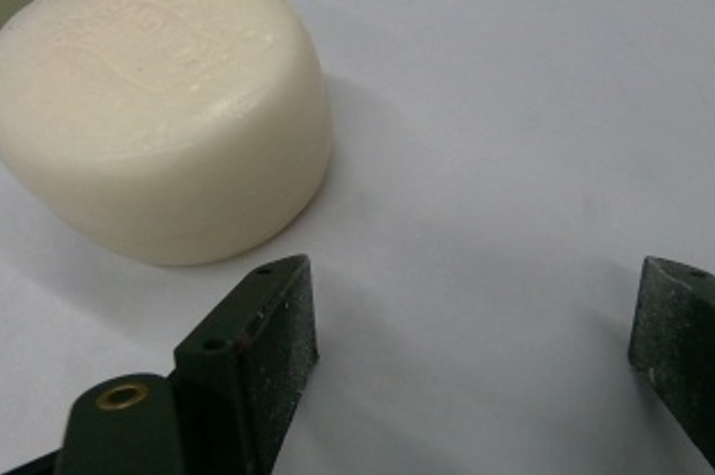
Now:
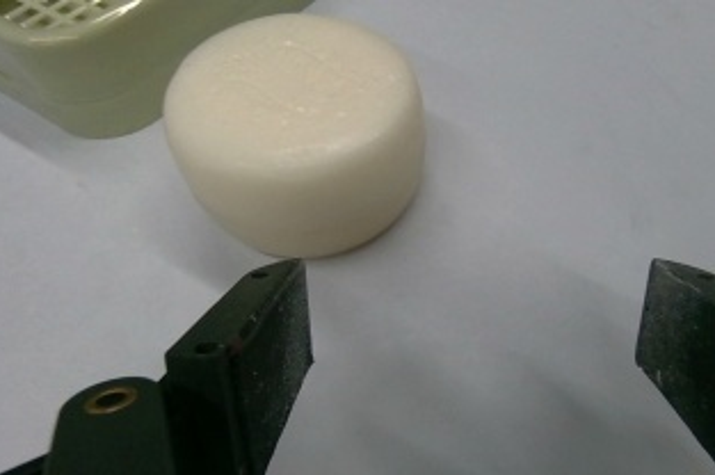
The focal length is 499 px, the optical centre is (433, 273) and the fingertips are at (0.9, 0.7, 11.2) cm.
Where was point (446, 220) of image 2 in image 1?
[366, 212]
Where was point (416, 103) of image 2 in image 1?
[307, 71]
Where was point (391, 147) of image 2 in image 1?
[268, 128]
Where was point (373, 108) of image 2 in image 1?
[242, 78]
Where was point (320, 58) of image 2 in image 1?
[181, 15]
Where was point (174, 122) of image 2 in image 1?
out of view
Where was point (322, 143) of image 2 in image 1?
[176, 126]
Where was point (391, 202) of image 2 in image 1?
[292, 191]
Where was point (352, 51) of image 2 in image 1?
[223, 6]
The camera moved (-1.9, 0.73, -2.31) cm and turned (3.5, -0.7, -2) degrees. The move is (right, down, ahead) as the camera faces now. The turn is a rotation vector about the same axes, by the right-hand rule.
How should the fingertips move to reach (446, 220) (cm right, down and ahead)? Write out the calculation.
In image 1: (366, 212)
Lens distortion: small
With the camera's turn undone = (366, 212) rotated by (-3.5, 0.7, 2) degrees = (374, 241)
Shift in x = 374 - 446 = -72 px
Pixels from centre = 374 - 433 = -59 px
Depth = (focal length · move right - pixels from centre · move ahead) / shift = (499 · (-1.9) - (-59) · (-2.31)) / (-72) = (-948.1 - 136.29) / (-72) = -1084.39 / (-72) = 15.1 cm
Right of the camera = (x - centre x) · depth / focal length = (446 - 433) · 15.1 / 499 = 0.4 cm
Down from the camera = (y - centre y) · depth / focal length = (220 - 273) · 15.1 / 499 = -1.6 cm
From the fingertips = (right, down, depth) - fingertips = (0.4, -1.6, 15.1) - (0.9, 0.7, 11.2) = (-0.5, -2.3, 3.9) cm
Between the fingers? no
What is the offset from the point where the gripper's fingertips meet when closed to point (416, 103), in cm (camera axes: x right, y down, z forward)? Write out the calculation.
In image 1: (307, 71)
Lens distortion: small
With the camera's turn undone = (307, 71) rotated by (-3.5, 0.7, 2) degrees = (323, 102)
Shift in x = 323 - 416 = -93 px
Pixels from centre = 323 - 433 = -110 px
Depth = (focal length · move right - pixels from centre · move ahead) / shift = (499 · (-1.9) - (-110) · (-2.31)) / (-93) = (-948.1 - 254.1) / (-93) = -1202.2 / (-93) = 12.9 cm
Right of the camera = (x - centre x) · depth / focal length = (416 - 433) · 12.9 / 499 = -0.4 cm
Down from the camera = (y - centre y) · depth / focal length = (103 - 273) · 12.9 / 499 = -4.4 cm
From the fingertips = (right, down, depth) - fingertips = (-0.4, -4.4, 12.9) - (0.9, 0.7, 11.2) = (-1.3, -5.1, 1.7) cm
Between the fingers? no
